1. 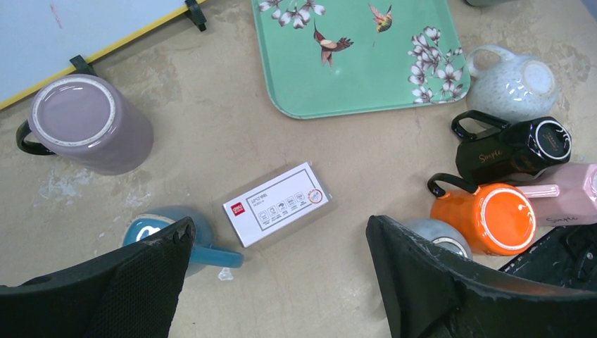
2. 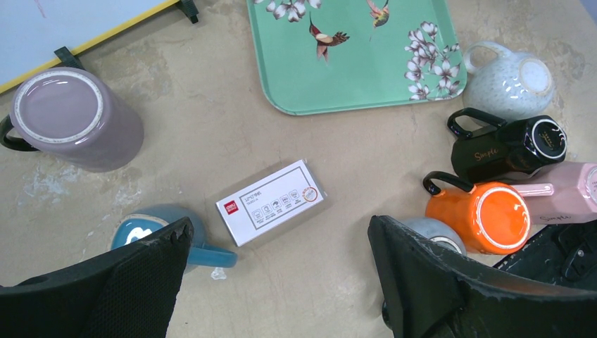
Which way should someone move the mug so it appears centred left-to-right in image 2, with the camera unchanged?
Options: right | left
right
